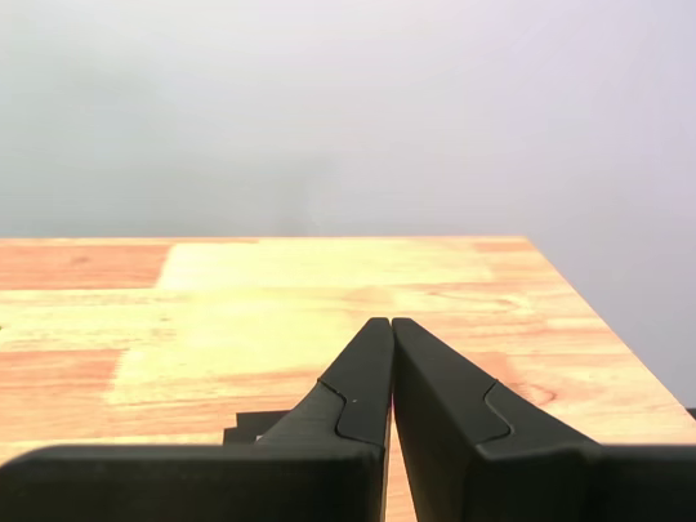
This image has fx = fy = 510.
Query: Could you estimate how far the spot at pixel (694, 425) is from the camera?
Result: 321 mm.
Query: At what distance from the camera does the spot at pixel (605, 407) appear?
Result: 330 mm.
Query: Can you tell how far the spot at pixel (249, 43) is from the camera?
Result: 903 mm.
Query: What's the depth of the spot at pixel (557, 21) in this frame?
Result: 928 mm.
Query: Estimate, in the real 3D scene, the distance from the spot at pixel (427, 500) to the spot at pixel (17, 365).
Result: 348 mm.
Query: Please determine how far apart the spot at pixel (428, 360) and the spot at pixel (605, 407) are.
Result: 302 mm.
